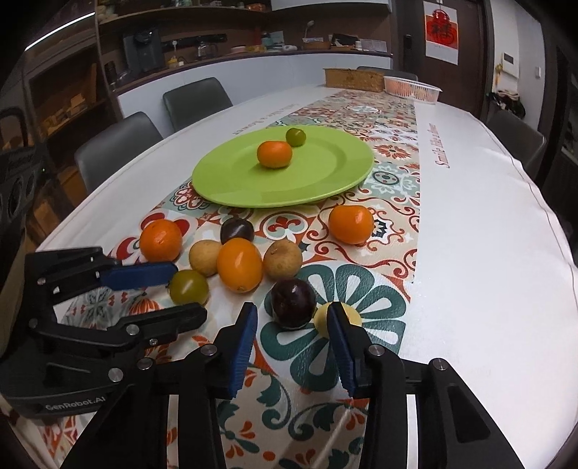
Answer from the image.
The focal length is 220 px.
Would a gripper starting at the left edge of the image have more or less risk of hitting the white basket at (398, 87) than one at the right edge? less
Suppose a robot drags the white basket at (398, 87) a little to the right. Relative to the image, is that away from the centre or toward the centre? away from the centre
